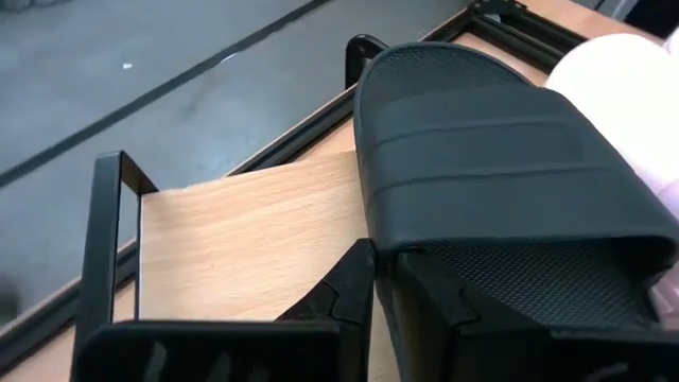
which one is more distant the surface at (386, 216) or the surface at (275, 85)
Answer:
surface at (275, 85)
Would the surface at (210, 86) be farther from the viewpoint than the surface at (495, 191)?
Answer:
Yes.
Do you have the black slide in sight?
Answer:
Yes.
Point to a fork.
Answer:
Not visible.
